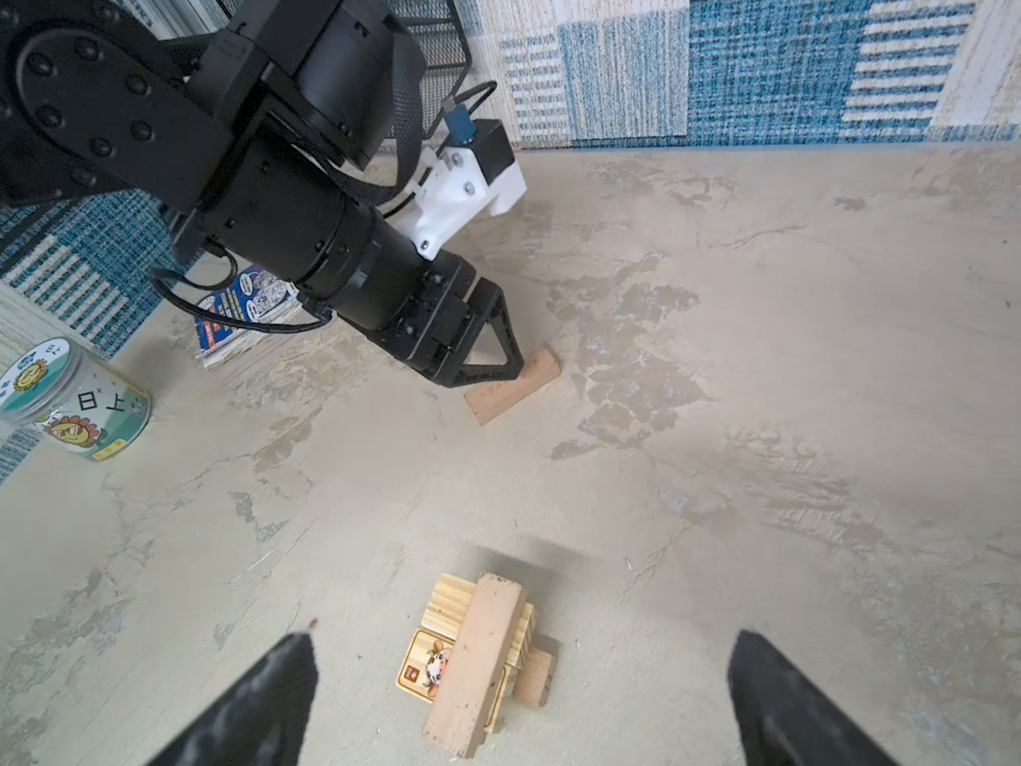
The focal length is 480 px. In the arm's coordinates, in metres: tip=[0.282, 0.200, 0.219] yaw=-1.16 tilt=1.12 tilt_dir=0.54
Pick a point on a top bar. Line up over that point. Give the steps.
Top bar: pixel (476, 660)
Spot straight below the gripper: (623, 734)
Error right in the picture ~ -0.062 m
Error up in the picture ~ 0.027 m
Picture right, in the arm's axes = (cos(yaw), sin(yaw)) = (cos(-1.16), sin(-1.16)) = (0.399, -0.917)
Picture up, in the arm's axes = (-sin(yaw), cos(yaw)) = (0.917, 0.399)
Move = error right * picture right + error up * picture up = -0.062 * (0.399, -0.917) + 0.027 * (0.917, 0.399) = (0.000, 0.068) m
Target = tip + move = (0.282, 0.200) + (0.000, 0.068) = (0.282, 0.268) m
Length of the move = sqrt(0.000**2 + 0.068**2) = 0.068 m
Already lined up (within 0.02 m)? 0.068 >= 0.02, so no
